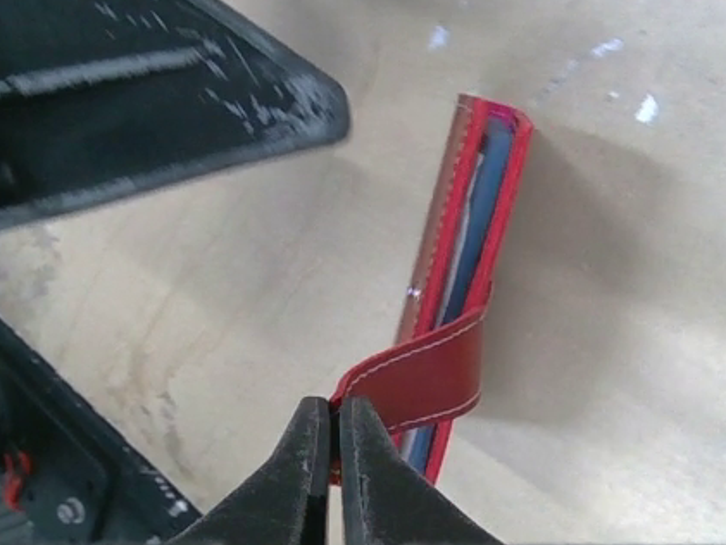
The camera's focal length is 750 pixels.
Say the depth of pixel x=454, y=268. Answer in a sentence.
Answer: I'd say 21.1 cm.
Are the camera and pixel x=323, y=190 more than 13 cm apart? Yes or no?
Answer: Yes
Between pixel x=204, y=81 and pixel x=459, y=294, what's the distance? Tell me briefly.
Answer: 9.1 cm or so.
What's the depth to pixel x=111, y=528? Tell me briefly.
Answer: Looks like 36.5 cm.
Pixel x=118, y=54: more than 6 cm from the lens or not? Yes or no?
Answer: Yes
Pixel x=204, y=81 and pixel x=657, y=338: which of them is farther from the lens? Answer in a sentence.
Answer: That would be pixel x=657, y=338.
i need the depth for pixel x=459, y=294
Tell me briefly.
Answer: Close to 20.9 cm.
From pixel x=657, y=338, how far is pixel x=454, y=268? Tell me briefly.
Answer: Approximately 6.3 cm.
